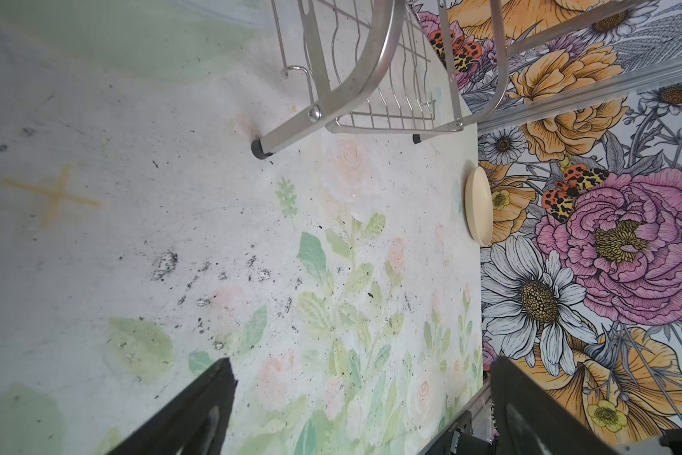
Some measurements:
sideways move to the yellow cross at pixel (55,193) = left: 15.6 cm
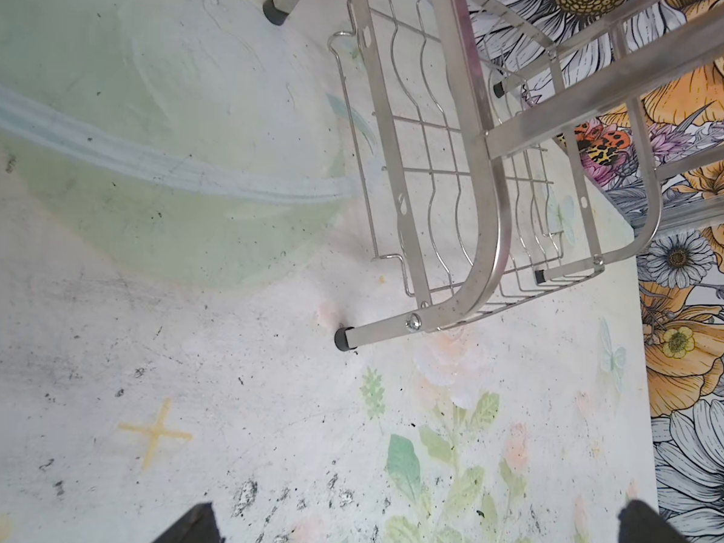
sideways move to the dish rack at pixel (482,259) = right: 3.1 cm
